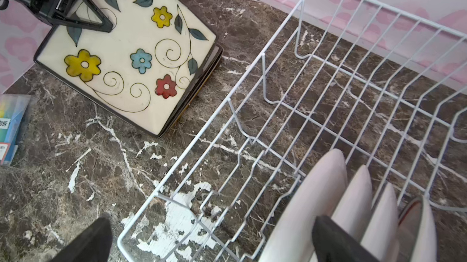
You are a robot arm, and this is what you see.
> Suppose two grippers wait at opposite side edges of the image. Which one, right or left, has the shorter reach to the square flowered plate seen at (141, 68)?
left
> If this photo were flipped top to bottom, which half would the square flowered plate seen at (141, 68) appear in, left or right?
left
